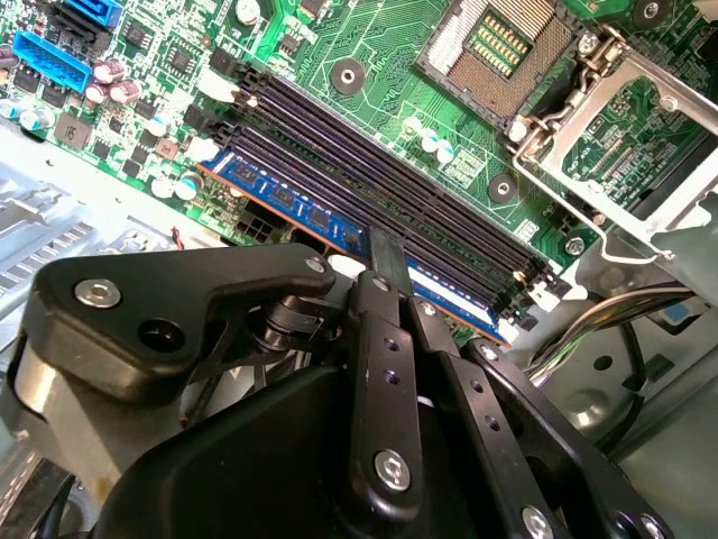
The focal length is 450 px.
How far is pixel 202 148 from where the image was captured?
0.489 ft

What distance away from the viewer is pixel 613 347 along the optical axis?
230mm

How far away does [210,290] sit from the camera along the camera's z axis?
0.270ft

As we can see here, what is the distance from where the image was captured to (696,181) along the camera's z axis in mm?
157

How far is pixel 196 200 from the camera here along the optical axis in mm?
177

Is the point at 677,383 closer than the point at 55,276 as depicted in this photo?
No

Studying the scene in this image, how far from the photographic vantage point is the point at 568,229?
0.18 m

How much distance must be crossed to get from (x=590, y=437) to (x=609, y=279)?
10.9 centimetres

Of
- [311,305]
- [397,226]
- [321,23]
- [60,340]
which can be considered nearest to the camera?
[60,340]

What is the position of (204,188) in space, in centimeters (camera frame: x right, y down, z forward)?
(-6.0, -3.2, 17.5)

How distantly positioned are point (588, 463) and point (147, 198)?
17.9cm

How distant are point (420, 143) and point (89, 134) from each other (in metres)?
0.12

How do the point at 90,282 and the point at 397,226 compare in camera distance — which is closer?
the point at 90,282

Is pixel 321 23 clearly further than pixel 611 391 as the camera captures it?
No

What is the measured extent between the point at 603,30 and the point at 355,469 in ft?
0.55

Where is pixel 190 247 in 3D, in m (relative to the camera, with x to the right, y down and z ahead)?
(-0.074, -0.009, 0.197)

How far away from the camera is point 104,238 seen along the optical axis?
174 millimetres

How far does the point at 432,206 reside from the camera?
17.4 cm

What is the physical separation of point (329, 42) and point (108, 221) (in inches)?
4.51

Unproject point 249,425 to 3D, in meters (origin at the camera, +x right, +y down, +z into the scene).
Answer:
(-0.016, 0.024, 0.067)

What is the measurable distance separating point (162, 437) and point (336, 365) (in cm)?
3.6

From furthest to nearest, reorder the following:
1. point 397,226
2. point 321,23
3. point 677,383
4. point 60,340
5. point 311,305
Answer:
point 677,383, point 397,226, point 321,23, point 311,305, point 60,340

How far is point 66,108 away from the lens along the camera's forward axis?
0.522 ft
